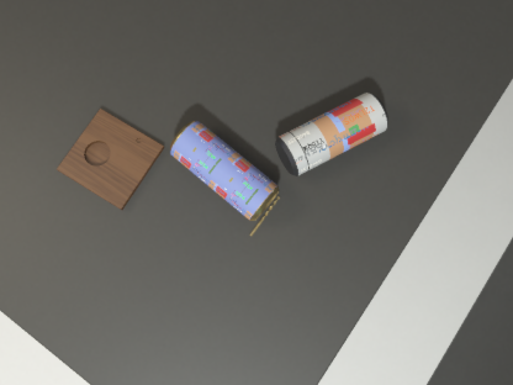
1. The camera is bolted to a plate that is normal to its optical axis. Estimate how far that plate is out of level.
12 deg
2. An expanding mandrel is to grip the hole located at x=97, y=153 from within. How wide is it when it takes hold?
3.3 cm
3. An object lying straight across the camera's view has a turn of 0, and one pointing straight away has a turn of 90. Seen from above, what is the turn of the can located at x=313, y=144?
28 deg
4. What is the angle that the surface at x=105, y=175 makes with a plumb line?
90 deg
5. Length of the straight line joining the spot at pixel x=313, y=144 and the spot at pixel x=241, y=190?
10.1 cm
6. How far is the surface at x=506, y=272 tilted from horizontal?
90 deg
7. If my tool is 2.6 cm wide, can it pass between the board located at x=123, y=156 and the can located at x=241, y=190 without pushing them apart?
No
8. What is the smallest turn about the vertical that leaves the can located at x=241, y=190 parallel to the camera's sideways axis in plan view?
40 deg
